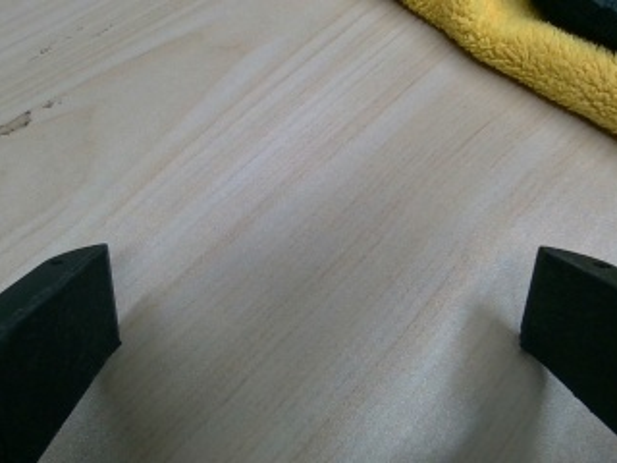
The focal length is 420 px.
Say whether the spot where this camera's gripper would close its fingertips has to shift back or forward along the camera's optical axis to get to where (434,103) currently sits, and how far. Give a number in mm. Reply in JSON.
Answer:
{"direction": "forward", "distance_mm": 20}

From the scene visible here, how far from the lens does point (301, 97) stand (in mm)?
132

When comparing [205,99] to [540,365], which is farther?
[205,99]

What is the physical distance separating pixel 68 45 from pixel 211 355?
0.116 metres

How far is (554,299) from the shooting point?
0.262ft

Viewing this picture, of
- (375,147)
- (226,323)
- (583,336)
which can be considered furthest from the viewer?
(375,147)

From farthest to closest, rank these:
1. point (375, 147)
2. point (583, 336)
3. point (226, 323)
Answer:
1. point (375, 147)
2. point (226, 323)
3. point (583, 336)

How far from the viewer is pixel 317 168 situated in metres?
0.120

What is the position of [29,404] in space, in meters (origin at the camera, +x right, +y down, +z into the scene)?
(-0.040, 0.025, 0.058)

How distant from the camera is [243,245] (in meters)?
0.108

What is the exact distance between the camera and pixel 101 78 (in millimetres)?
130

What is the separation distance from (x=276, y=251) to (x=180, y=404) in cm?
4.2

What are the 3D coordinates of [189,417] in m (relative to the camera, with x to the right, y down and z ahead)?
(-0.026, 0.040, 0.089)

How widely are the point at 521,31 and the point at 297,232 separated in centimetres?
9.8

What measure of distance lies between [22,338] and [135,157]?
0.071m

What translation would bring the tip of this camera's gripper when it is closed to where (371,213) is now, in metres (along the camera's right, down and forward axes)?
(0.015, -0.013, 0.001)

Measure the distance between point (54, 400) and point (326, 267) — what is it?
0.065 m

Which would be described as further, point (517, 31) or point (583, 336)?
point (517, 31)

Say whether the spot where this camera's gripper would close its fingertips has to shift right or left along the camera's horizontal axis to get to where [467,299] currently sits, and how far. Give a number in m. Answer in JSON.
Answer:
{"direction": "right", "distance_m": 0.037}

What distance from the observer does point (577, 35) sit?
135 mm

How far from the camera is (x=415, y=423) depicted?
0.303 ft

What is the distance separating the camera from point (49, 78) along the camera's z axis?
0.129 metres

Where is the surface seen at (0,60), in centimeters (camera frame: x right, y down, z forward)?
(-10.1, -5.6, 13.1)

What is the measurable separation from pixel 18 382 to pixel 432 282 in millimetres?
89

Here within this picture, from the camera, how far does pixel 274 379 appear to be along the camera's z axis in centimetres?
9.4

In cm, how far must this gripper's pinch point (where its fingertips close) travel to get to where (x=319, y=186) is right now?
2.1
